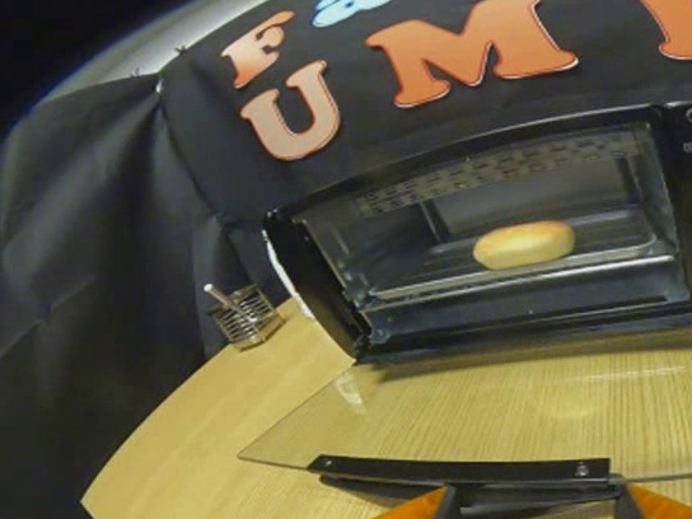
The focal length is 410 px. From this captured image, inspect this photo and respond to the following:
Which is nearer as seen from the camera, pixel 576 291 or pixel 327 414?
pixel 576 291

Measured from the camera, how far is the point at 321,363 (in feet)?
1.616

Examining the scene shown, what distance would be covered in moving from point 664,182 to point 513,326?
163mm

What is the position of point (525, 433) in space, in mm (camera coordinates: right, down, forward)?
(103, 120, 208)

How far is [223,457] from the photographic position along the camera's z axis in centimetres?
37.5

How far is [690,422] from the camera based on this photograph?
14.1 centimetres

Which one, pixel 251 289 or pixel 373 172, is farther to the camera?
pixel 251 289

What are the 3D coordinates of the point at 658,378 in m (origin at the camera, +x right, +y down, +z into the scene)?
(0.188, 0.081, 0.187)

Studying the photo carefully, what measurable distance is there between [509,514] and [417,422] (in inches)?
5.58

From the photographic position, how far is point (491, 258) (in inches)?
11.53

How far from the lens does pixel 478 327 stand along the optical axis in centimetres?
30.5

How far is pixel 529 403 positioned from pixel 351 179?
0.230m

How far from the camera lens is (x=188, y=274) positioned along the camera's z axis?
4.094 feet

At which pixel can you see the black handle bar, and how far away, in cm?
(461, 470), 15.6 cm

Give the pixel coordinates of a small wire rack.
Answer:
(243,314)

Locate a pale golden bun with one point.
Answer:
(523, 244)

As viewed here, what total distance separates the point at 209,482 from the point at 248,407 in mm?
138

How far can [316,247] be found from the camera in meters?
0.368

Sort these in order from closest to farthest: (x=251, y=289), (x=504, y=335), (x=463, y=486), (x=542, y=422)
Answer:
1. (x=463, y=486)
2. (x=542, y=422)
3. (x=504, y=335)
4. (x=251, y=289)

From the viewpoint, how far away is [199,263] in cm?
127.7
